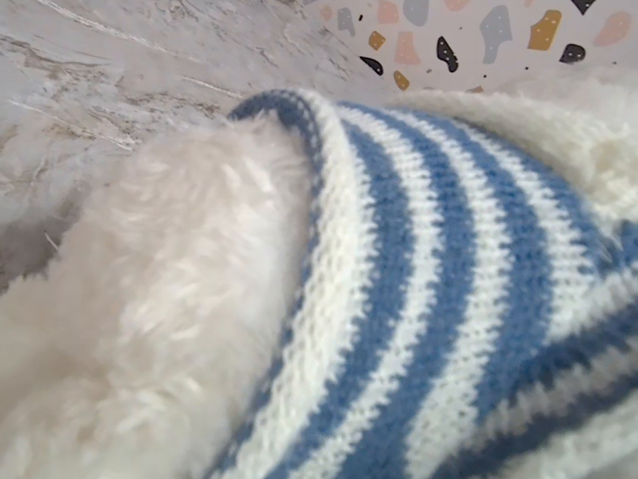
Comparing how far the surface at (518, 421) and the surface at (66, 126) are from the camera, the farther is the surface at (66, 126).
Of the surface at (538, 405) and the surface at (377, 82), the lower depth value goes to the surface at (538, 405).
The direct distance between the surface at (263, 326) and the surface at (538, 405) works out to 0.047 meters.
